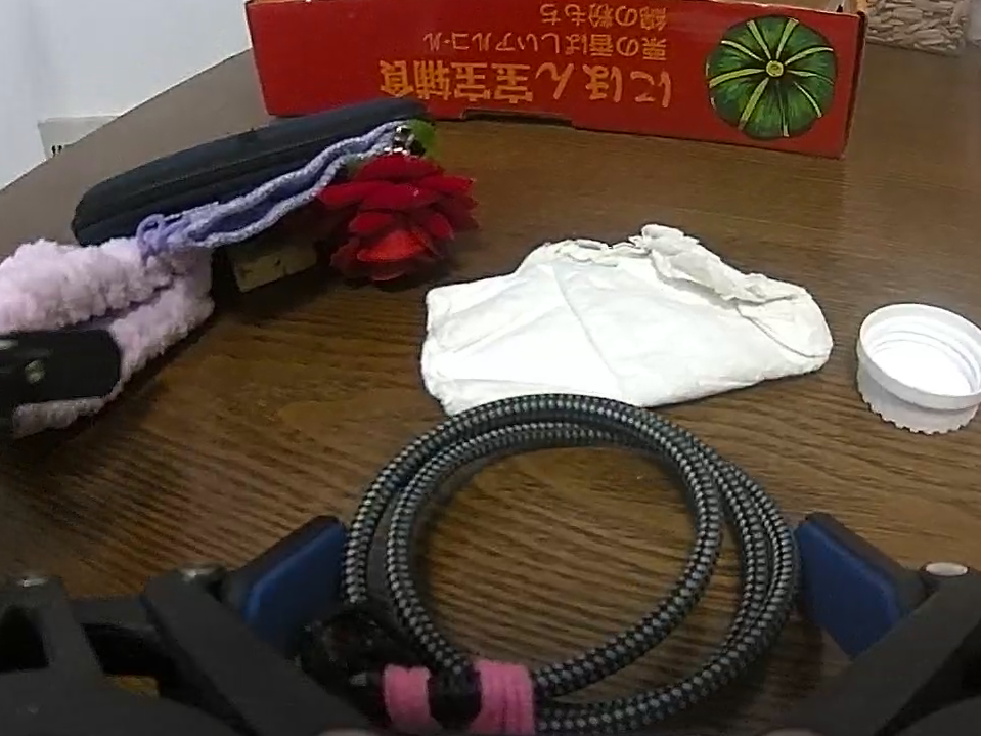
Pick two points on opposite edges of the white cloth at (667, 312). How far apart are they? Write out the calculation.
Actual span ≈ 11.3 cm
Edge pixels: (423, 358), (802, 288)
Span in the image = √((802 - 423)² + (358 - 288)²) = 385 px
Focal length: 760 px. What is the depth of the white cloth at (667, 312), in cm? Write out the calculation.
Depth = focal length · actual span / span in the image = 760 · 11.3 / 385 = 22.3 cm
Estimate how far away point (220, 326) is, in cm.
24.1
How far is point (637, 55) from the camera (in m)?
0.332
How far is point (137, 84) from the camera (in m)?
0.942
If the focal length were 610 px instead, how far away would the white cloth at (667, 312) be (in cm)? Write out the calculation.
Depth = focal length · actual span / span in the image = 610 · 11.3 / 385 = 17.9 cm
